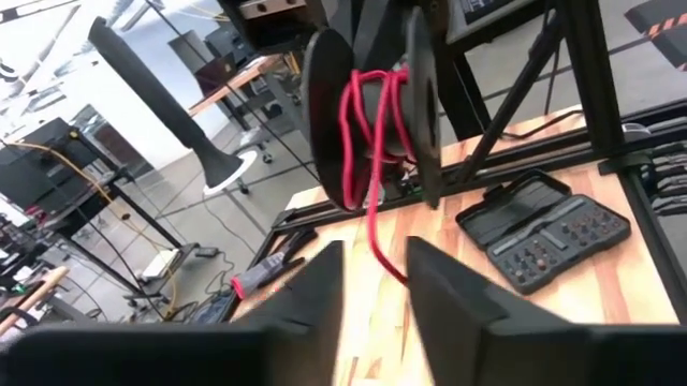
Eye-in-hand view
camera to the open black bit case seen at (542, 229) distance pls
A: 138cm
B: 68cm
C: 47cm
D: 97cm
C
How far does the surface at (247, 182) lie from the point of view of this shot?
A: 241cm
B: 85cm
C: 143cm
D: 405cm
D
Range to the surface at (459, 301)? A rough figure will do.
7cm.
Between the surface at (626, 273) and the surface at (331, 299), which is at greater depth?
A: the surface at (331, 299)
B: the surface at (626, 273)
B
